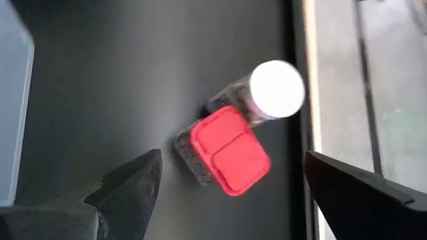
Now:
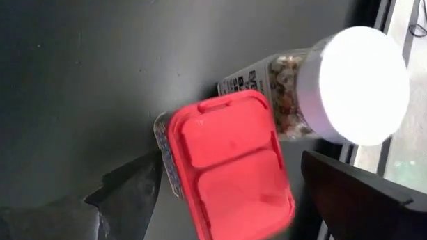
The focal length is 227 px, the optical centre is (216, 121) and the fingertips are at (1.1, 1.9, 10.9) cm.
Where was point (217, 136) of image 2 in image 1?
[216, 135]
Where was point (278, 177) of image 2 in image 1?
[255, 146]
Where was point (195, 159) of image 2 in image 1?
[208, 150]
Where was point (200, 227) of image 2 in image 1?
[222, 182]
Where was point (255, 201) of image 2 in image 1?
[246, 161]
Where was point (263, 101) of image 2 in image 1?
[234, 110]
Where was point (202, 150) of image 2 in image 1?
[211, 144]
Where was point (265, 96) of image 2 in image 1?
[235, 106]
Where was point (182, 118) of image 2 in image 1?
[196, 132]
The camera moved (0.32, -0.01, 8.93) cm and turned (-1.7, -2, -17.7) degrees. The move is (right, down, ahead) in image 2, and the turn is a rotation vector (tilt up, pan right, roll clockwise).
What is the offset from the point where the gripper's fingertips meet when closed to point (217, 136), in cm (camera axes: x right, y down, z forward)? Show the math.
Match in image 1: (216, 135)
Lens distortion: small
With the camera's turn undone = (216, 135) rotated by (1.7, 2, 17.7) degrees = (221, 129)
Parallax in y = 129 - 136 = -7 px, too small to triangulate
Depth by eye ≈ 9.9 cm
Right of the camera = (x - centre x) · depth / focal length = (217 - 216) · 9.9 / 227 = 0.0 cm
Down from the camera = (y - centre y) · depth / focal length = (136 - 121) · 9.9 / 227 = 0.7 cm
From the fingertips = (right, down, depth) - fingertips = (0.0, 0.7, 9.9) - (1.1, 1.9, 10.9) = (-1.1, -1.2, -1.0) cm
Is that point where the fingertips would close? maybe
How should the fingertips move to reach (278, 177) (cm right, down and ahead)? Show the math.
Match in image 1: (255, 146)
Lens distortion: small
With the camera's turn undone = (255, 146) rotated by (1.7, 2, 17.7) degrees = (254, 151)
Parallax in y = 151 - 177 = -26 px
Pixels from centre = 151 - 121 = 30 px
Depth = (focal length · move down - pixels from centre · move ahead) / parallax = (227 · (-0.01) - 30 · 8.93) / (-26) = (-2.27 - 267.9) / (-26) = -270.17 / (-26) = 10.4 cm
Right of the camera = (x - centre x) · depth / focal length = (278 - 216) · 10.4 / 227 = 2.8 cm
Down from the camera = (y - centre y) · depth / focal length = (177 - 121) · 10.4 / 227 = 2.6 cm
From the fingertips = (right, down, depth) - fingertips = (2.8, 2.6, 10.4) - (1.1, 1.9, 10.9) = (1.7, 0.7, -0.5) cm
Is that point where the fingertips would close? yes
